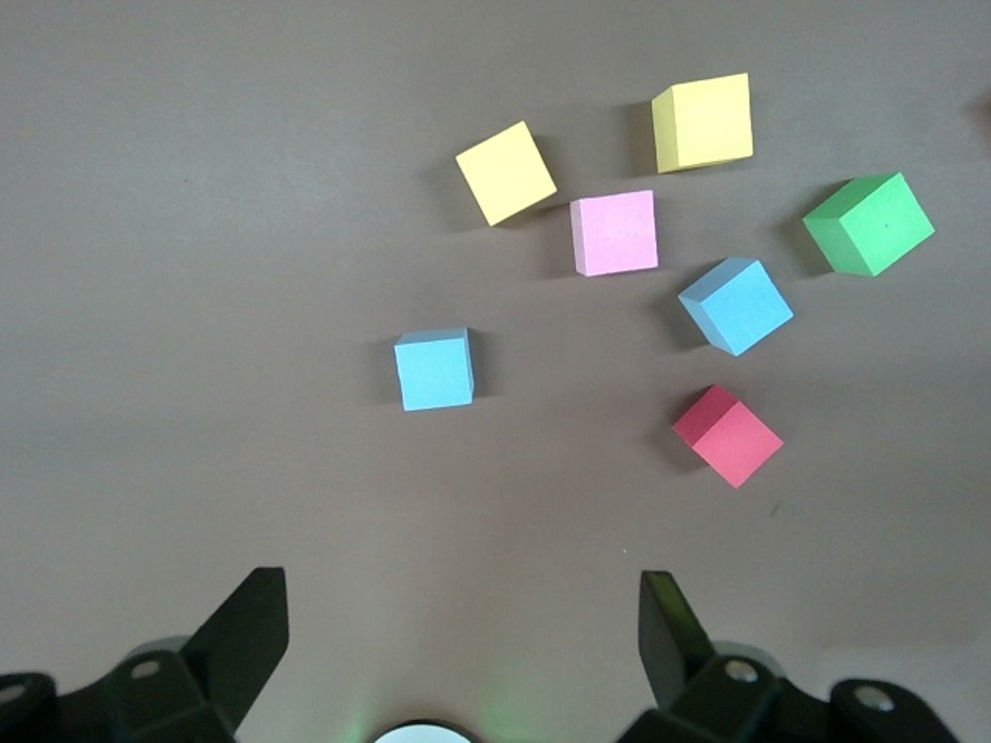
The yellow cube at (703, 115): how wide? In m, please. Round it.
0.08
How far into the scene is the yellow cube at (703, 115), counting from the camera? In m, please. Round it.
0.47
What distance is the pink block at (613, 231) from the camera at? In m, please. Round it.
0.49
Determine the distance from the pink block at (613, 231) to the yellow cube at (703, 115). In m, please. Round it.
0.11
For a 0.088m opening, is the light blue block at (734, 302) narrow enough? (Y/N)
Y
